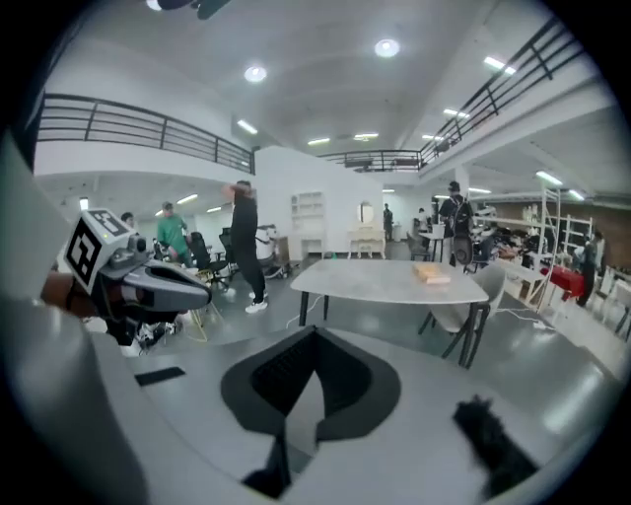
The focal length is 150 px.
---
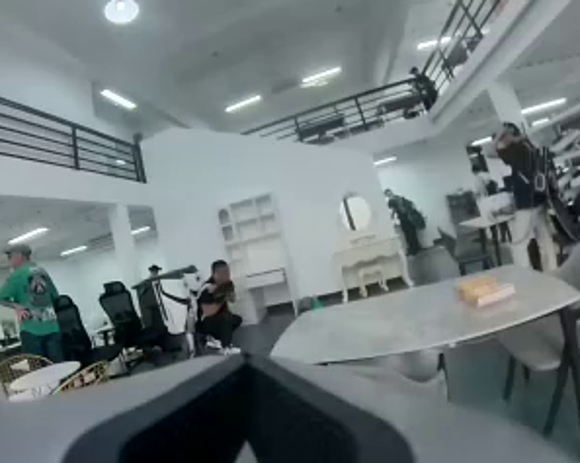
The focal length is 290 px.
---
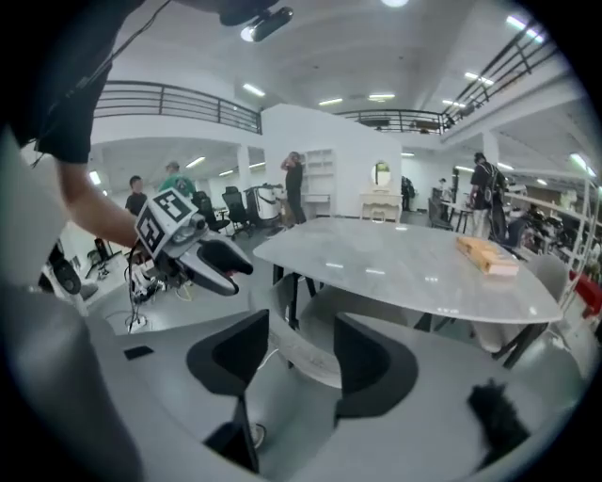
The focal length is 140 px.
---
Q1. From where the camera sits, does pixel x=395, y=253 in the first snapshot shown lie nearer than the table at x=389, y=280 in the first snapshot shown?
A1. No

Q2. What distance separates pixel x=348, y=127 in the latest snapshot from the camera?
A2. 9.6 feet or so.

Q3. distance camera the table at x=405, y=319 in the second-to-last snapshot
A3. Its depth is about 3.9 feet.

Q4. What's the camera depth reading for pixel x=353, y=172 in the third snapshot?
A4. 10.9 feet from the camera.

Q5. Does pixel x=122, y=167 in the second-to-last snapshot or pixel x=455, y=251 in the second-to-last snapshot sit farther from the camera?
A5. My answer is pixel x=122, y=167 in the second-to-last snapshot.

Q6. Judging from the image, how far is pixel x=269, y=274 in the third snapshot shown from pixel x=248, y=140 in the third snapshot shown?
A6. ~12.7 feet

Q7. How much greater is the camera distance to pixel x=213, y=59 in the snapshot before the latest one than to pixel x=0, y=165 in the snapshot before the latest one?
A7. Estimated 13.4 feet.

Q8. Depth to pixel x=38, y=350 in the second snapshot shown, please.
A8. 6.7 feet from the camera.

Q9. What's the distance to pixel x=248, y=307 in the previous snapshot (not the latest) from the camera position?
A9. Somewhere near 14.8 feet.

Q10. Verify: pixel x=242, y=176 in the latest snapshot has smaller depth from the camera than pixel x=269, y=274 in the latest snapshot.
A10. No

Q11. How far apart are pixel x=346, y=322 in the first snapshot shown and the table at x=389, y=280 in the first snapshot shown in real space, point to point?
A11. The distance is about 3.2 feet.

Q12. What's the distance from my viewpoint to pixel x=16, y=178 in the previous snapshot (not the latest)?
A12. Maybe 7.9 feet.

